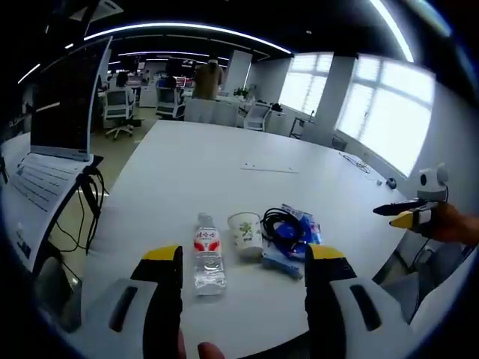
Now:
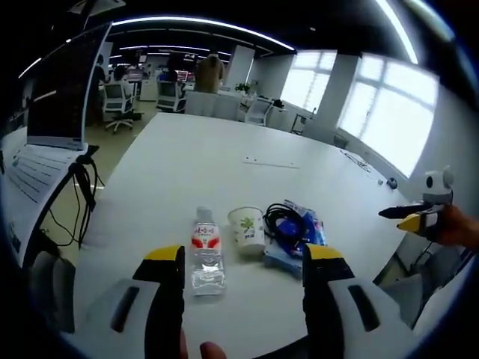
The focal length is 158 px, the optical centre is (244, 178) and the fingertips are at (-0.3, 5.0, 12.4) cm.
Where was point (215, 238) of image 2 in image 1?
[215, 241]
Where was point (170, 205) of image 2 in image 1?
[172, 211]
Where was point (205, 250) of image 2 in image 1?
[206, 252]
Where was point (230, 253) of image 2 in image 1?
[230, 255]
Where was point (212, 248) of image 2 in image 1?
[213, 251]
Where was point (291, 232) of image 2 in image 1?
[289, 236]
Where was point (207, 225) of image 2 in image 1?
[208, 230]
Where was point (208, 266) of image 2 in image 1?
[209, 267]
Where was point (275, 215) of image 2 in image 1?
[273, 219]
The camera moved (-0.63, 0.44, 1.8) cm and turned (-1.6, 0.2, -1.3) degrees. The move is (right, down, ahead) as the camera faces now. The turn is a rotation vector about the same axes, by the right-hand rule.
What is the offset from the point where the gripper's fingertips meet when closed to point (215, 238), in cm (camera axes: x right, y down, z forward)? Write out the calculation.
Match in image 1: (215, 241)
Lens distortion: small
Without the rotation = (215, 241) rotated by (1.6, -0.2, 1.3) degrees = (213, 235)
Disparity in y = 235 − 238 = -3 px, too small to triangulate
Estimated depth ≈ 23.9 cm
Right of the camera ≈ -4.6 cm
Down from the camera ≈ 9.6 cm
Offset = (right, down, depth) − fingertips = (-4.6, 9.6, 23.9) − (-0.3, 5.0, 12.4) = (-4.3, 4.6, 11.5) cm
Between the fingers? no
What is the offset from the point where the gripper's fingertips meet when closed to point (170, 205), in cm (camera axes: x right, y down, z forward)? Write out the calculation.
Match in image 1: (172, 211)
Lens distortion: small
Without the rotation = (172, 211) rotated by (1.6, -0.2, 1.3) degrees = (171, 205)
Disparity in x = 171 − 170 = 1 px, too small to triangulate
Estimated depth ≈ 33.2 cm
Right of the camera ≈ -17.0 cm
Down from the camera ≈ 6.2 cm
Offset = (right, down, depth) − fingertips = (-17.0, 6.2, 33.2) − (-0.3, 5.0, 12.4) = (-16.7, 1.2, 20.8) cm
Between the fingers? no
